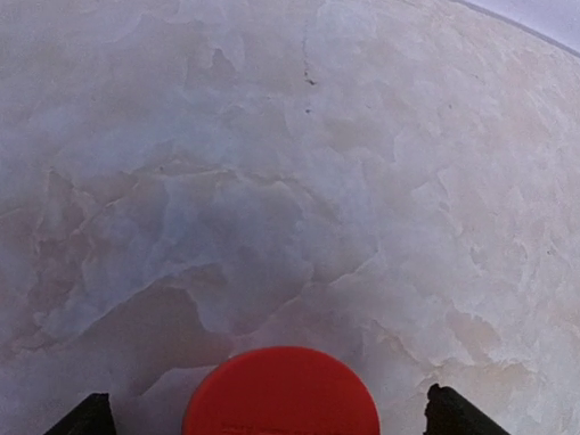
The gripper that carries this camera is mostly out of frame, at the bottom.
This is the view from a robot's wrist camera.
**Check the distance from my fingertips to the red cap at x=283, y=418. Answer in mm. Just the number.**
5

